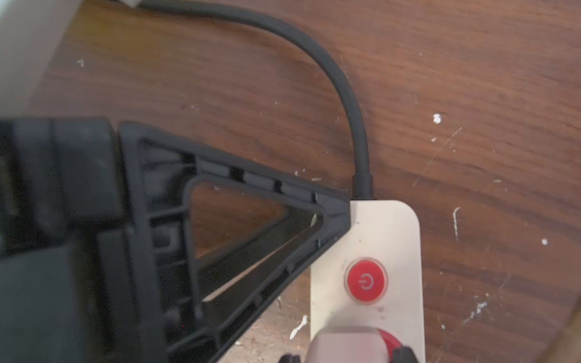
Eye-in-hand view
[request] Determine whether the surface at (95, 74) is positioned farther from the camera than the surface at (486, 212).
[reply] yes
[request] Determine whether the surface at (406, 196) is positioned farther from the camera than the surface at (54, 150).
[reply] yes
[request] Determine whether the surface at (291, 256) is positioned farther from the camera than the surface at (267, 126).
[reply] no
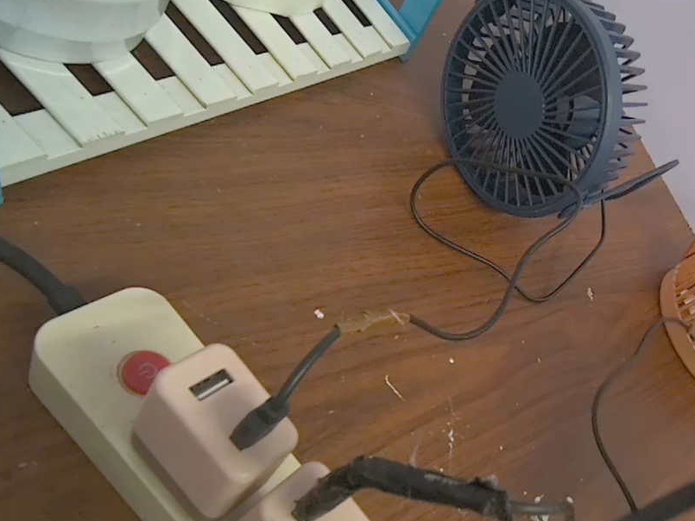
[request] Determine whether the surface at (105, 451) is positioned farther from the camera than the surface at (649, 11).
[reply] no
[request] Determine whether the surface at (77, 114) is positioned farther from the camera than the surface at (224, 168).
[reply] no
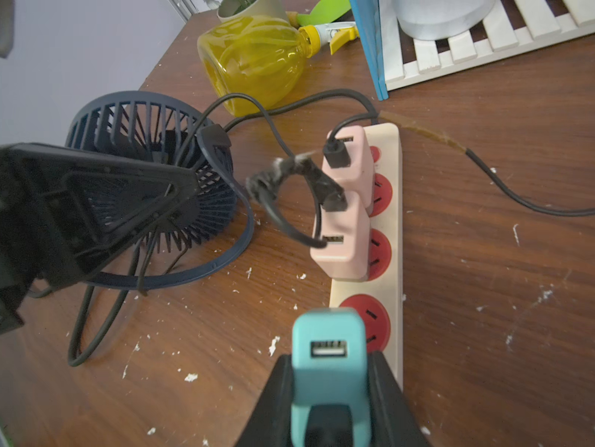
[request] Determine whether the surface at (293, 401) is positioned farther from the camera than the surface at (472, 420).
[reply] no
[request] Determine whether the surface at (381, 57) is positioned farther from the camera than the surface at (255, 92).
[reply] no
